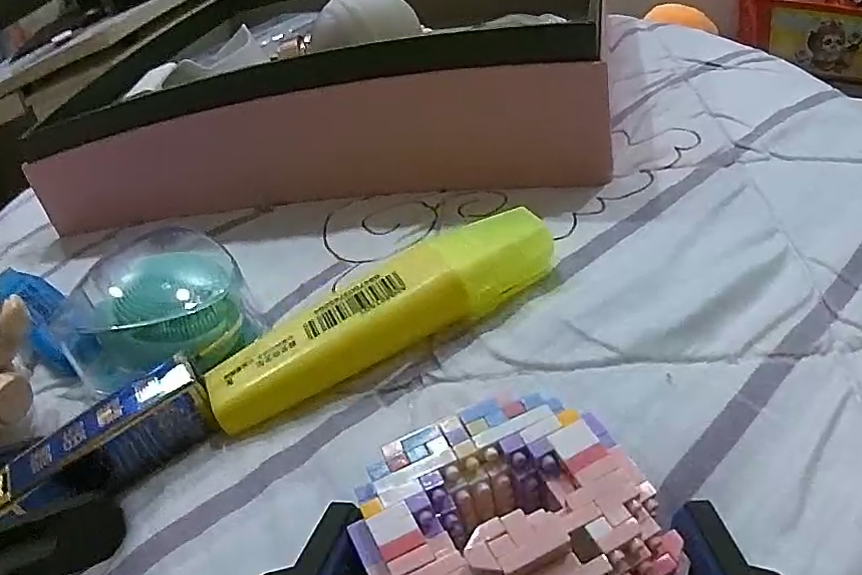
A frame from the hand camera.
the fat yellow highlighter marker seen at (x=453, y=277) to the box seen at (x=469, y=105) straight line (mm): 72
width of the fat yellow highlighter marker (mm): 23
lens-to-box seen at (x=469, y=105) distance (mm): 194
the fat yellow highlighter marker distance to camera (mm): 159
